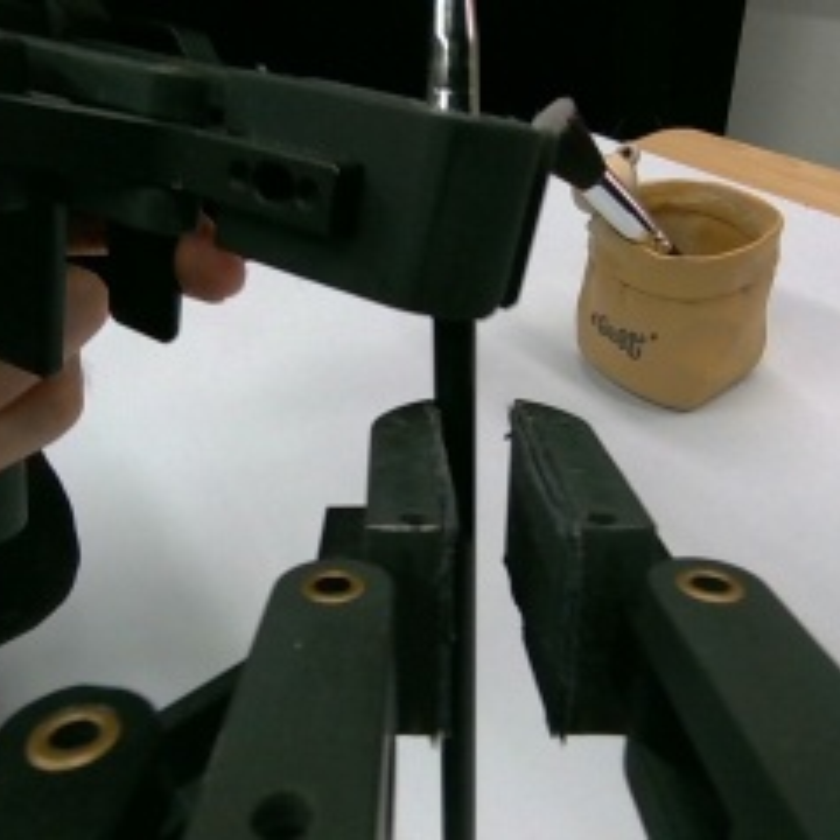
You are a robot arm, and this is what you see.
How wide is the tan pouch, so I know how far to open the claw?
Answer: 7.5 centimeters
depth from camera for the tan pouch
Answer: 30.9 centimeters
